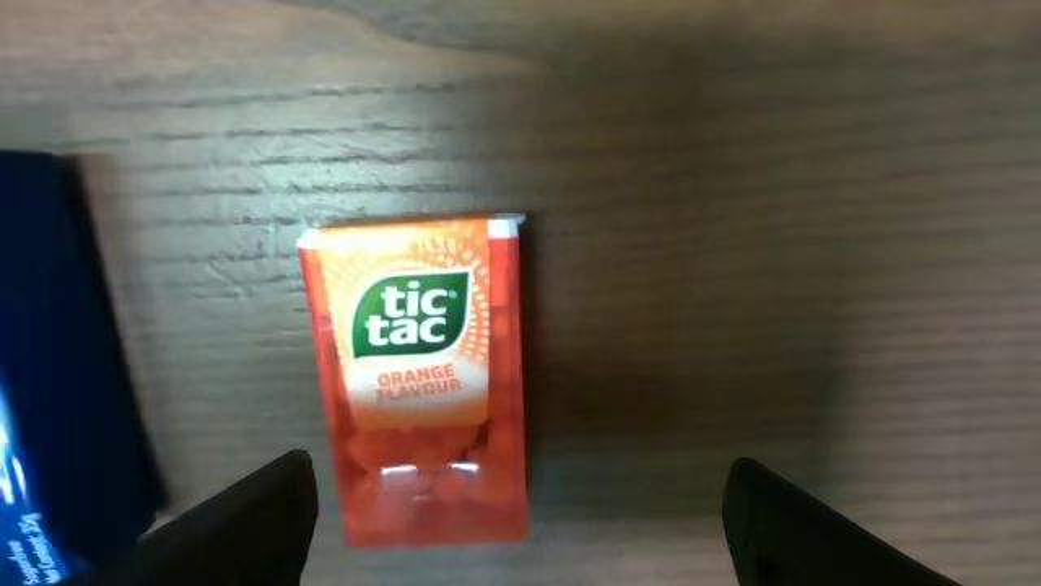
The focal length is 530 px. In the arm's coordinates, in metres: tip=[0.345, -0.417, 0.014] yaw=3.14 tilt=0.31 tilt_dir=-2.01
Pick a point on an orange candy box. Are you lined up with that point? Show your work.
Orange candy box: at (423, 375)
Where the gripper would land: (507, 469)
Gap right in the image ~ -0.016 m
Gap up in the image ~ 0.020 m
Image right, in the arm's axes = (cos(yaw), sin(yaw)) = (cos(3.14), sin(3.14)) = (-1.000, 0.002)
Image up, in the arm's axes = (-sin(yaw), cos(yaw)) = (-0.002, -1.000)
Move = gap right * image right + gap up * image up = -0.016 * (-1.000, 0.002) + 0.020 * (-0.002, -1.000) = (0.016, -0.020) m
Goal = tip + move = (0.345, -0.417) + (0.016, -0.020) = (0.361, -0.437) m
Distance to move = sqrt(0.016**2 + (-0.020)**2) = 0.026 m
Lined up (within 0.02 m)? 0.026 >= 0.02, so no
